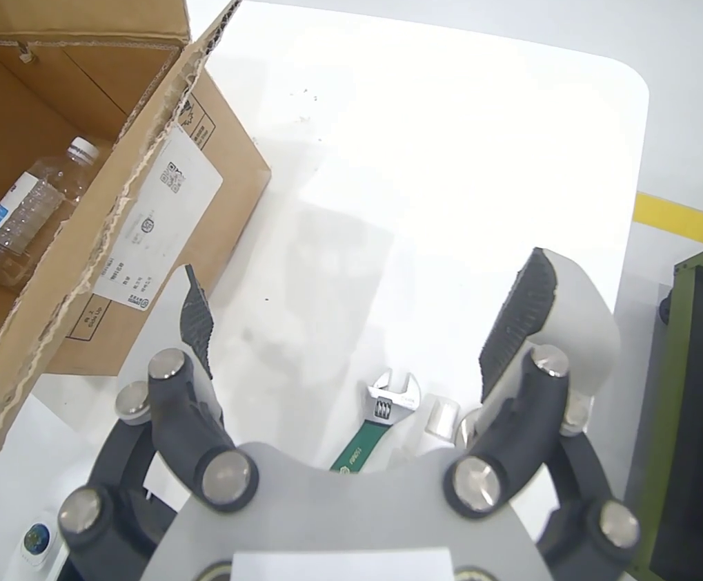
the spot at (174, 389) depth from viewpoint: 8 centimetres
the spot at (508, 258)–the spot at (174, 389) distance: 29 centimetres
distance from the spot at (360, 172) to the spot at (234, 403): 25 centimetres
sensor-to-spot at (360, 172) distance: 34 centimetres
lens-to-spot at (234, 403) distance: 30 centimetres
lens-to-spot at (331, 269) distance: 32 centimetres
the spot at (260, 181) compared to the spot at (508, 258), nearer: the spot at (508, 258)
